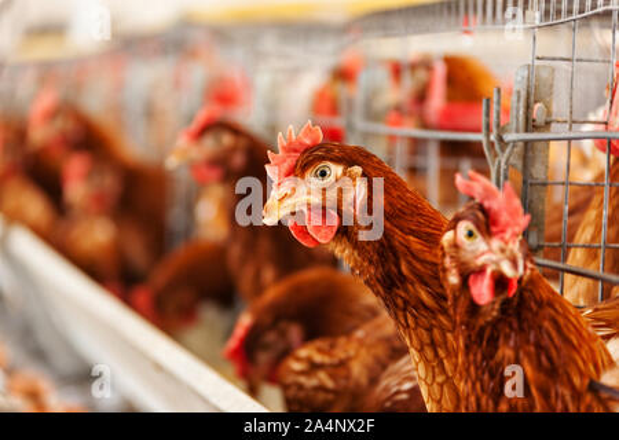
- How much distance separates the camera from the red chicken @ [370, 248]?
- Roughly 0.669 meters
- Looking at this photo, what's the depth of the metal bar @ [567, 153]?
- Roughly 0.731 meters
- What distance separates the metal bar @ [567, 153] from the red chicken @ [370, 248]?
- Roughly 0.156 meters
